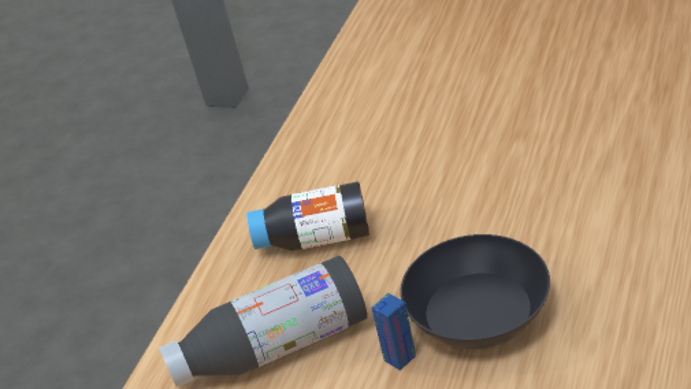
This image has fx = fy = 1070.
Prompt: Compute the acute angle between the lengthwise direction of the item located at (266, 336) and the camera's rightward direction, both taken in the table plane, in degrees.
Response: 23°

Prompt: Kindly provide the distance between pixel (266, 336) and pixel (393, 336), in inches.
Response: 3.5 inches

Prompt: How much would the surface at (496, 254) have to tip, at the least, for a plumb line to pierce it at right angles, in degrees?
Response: 59°

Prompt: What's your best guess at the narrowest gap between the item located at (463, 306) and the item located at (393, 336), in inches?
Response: 0.2 inches

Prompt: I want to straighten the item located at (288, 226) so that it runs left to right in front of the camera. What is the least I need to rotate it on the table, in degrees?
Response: 5°

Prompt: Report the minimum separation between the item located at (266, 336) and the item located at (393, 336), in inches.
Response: 1.1 inches

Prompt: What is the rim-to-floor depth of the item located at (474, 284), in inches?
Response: 1.0 inches

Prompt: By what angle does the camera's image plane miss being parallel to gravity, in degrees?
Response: 38°

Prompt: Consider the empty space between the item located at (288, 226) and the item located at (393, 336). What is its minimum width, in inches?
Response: 4.5 inches

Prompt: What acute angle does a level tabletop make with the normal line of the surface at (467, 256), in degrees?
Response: 32°

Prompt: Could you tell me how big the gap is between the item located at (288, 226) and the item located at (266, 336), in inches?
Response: 1.8 inches

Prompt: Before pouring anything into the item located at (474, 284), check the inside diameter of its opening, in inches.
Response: 4.1 inches

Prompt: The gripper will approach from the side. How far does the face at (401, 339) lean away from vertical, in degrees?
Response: 0°

